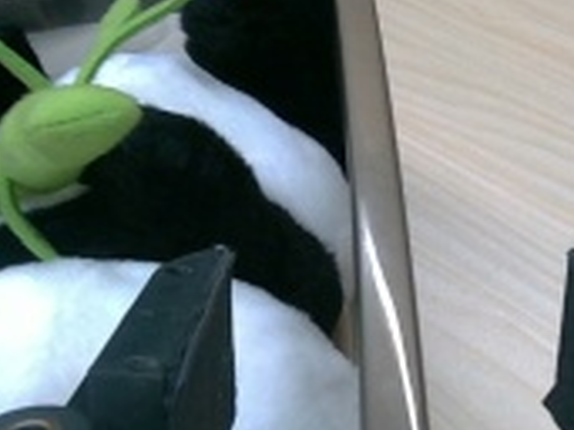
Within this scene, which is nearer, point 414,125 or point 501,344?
point 501,344

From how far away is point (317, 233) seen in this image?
0.191 meters

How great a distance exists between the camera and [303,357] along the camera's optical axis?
15.1cm

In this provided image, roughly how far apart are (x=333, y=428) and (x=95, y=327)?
50mm

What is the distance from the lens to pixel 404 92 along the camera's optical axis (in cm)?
37.1

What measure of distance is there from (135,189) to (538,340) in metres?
0.165

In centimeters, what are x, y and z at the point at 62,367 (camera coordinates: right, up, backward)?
(-4.0, -2.8, -13.3)

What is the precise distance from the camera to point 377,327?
0.412 ft

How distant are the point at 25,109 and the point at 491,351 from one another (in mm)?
185

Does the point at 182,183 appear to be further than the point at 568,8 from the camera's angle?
No

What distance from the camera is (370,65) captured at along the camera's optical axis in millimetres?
172

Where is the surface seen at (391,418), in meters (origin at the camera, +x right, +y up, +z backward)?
(0.017, -0.033, -0.116)

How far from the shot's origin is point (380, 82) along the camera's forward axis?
16.9 cm

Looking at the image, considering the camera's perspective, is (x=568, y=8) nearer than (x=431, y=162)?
No

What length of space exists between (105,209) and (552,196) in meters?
0.206

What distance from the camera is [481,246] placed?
0.969 ft

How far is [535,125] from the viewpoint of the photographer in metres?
0.340

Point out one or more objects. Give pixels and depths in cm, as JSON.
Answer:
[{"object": "green bamboo sprig", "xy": [41, 136], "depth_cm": 14.4}, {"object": "panda", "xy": [8, 340], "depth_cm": 13.4}]
